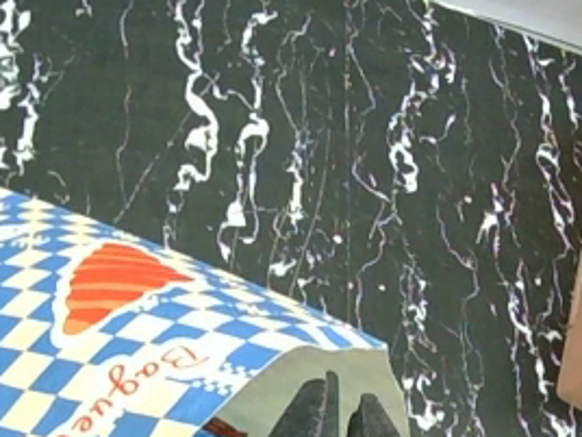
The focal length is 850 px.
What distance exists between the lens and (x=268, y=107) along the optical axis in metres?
0.654

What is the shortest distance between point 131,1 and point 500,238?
1.125 ft

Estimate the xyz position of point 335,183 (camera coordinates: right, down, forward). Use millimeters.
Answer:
(35, -26, 653)

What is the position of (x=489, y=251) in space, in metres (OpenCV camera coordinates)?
(0.164, 0.027, 0.690)

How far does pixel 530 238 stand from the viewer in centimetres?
71.7

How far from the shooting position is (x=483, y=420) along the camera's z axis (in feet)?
2.039

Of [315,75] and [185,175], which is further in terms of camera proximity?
[315,75]

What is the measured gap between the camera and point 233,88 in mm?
648

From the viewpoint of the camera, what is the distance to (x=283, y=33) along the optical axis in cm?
68.9

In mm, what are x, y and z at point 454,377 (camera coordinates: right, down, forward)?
(124, 119, 627)

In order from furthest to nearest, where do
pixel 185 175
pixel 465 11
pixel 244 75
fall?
pixel 465 11
pixel 244 75
pixel 185 175

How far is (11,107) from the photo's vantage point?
568 mm

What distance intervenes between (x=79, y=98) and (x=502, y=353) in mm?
365

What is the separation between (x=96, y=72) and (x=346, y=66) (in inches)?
8.12

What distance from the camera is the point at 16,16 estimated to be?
0.596 metres

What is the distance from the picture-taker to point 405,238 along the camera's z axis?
0.660m

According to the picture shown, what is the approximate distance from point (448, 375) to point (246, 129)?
23.6 centimetres

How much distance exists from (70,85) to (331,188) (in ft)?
0.650

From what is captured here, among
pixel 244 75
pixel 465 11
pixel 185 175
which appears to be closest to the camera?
pixel 185 175

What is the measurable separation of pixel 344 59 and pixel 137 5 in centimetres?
16.9

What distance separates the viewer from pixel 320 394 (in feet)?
0.436

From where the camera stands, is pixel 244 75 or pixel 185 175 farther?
pixel 244 75

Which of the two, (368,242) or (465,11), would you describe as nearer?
(368,242)
